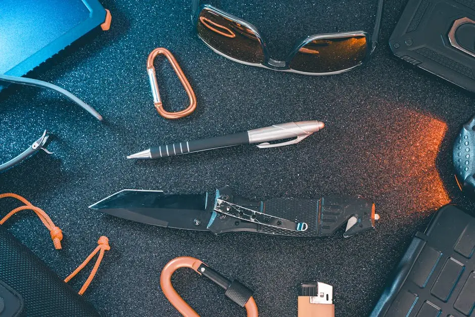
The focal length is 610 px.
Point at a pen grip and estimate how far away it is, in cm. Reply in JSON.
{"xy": [199, 145], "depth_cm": 43.9}
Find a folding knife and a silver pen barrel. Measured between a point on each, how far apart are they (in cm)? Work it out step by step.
Folding knife: at (243, 212), depth ~ 42.7 cm
Silver pen barrel: at (285, 131), depth ~ 43.8 cm
Offset across the image ~ 6.5 cm
Depth offset = 43.8 - 42.7 = 1.1 cm
Distance = sqrt(offset across the image**2 + depth offset**2) = sqrt(6.5**2 + 1.1**2) = 6.6 cm
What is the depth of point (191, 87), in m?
0.452
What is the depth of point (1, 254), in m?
0.392
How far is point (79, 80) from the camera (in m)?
0.455
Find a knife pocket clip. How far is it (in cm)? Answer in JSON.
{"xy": [257, 216], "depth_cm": 42.7}
